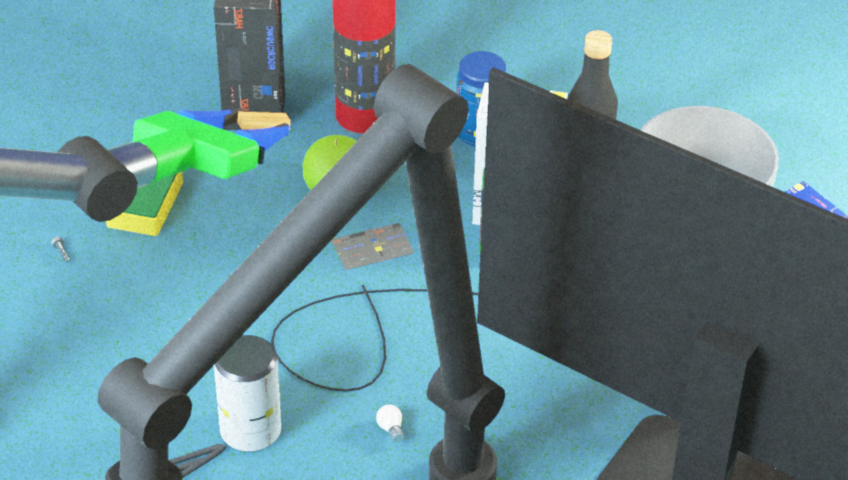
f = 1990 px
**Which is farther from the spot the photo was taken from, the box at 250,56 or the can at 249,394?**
The box

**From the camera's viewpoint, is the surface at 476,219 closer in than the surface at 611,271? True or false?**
False

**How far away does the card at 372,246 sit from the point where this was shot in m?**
About 2.37 meters

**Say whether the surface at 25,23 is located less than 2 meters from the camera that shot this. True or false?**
False

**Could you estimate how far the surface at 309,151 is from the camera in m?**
About 2.39 meters

